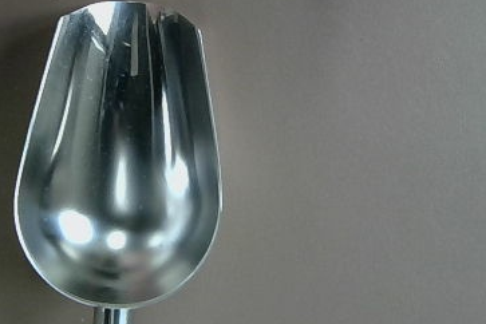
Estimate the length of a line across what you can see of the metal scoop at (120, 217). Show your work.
Real size ≈ 9.5 cm
Opposite edges: (16, 194), (212, 239)
Apparent size = √((212 - 16)² + (239 - 194)²) = 201 px
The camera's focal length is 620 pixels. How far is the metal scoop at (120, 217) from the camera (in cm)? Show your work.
Depth = focal length · real size / apparent size = 620 · 9.5 / 201 = 29.3 cm
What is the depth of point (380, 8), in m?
0.319
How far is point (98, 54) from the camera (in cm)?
31.0
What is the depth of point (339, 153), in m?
0.328
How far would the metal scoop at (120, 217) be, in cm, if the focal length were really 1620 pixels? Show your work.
Depth = focal length · real size / apparent size = 1620 · 9.5 / 201 = 76.6 cm
